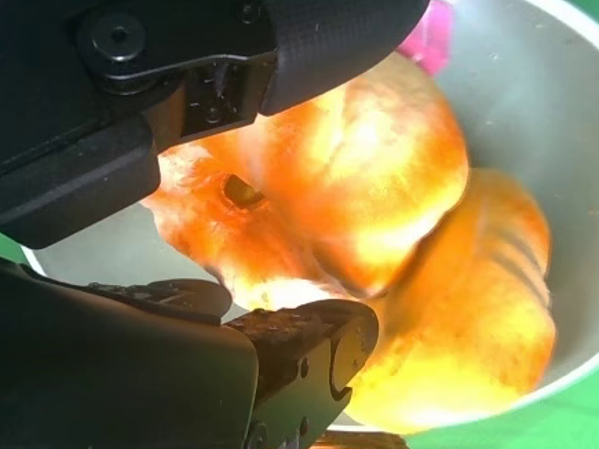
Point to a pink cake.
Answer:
(433, 28)

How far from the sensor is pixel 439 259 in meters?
0.172

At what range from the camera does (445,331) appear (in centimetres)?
16.7

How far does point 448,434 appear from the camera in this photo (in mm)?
389

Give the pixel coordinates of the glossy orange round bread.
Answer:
(368, 172)

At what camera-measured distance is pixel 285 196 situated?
0.510ft

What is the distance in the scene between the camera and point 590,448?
0.379 m
